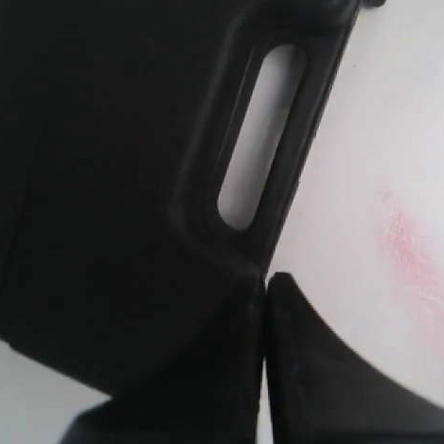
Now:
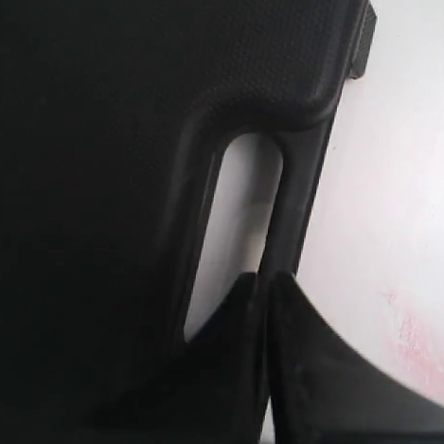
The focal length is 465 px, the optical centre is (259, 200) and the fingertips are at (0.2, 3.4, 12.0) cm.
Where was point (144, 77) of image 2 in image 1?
out of view
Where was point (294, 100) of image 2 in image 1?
[318, 4]
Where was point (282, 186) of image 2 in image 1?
[301, 88]
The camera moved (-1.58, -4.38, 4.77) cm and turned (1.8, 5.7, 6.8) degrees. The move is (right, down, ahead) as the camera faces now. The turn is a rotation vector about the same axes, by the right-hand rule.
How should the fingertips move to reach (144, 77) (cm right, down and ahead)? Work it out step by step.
Same point in image 1: out of view, so can't triangulate
Estimated depth ≈ 15.1 cm
Right of the camera = (x - centre x) * depth / focal length = (144 - 259) * 15.1 / 465 = -3.7 cm
Down from the camera = (y - centre y) * depth / focal length = (77 - 200) * 15.1 / 465 = -4.0 cm
From the fingertips = (right, down, depth) - fingertips = (-3.7, -4.0, 15.1) - (0.2, 3.4, 12.0) = (-3.9, -7.4, 3.1) cm
Between the fingers? no
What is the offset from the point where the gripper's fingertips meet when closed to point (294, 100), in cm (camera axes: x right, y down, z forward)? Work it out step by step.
Same point in image 1: (318, 4)
Lens distortion: small
Without the rotation = (318, 4) rotated by (-1.8, -5.7, -6.8) degrees = (249, 19)
Disparity in y = 19 - 100 = -81 px
Pixels from centre = 19 - 200 = -181 px
Depth = (focal length * move down - pixels from centre * move ahead) / disparity = (465 * (-4.38) - (-181) * 4.77) / (-81) = (-2036.7 - (-863.37)) / (-81) = -1173.33 / (-81) = 14.5 cm
Right of the camera = (x - centre x) * depth / focal length = (294 - 259) * 14.5 / 465 = 1.1 cm
Down from the camera = (y - centre y) * depth / focal length = (100 - 200) * 14.5 / 465 = -3.1 cm
From the fingertips = (right, down, depth) - fingertips = (1.1, -3.1, 14.5) - (0.2, 3.4, 12.0) = (0.9, -6.5, 2.5) cm
Between the fingers? no
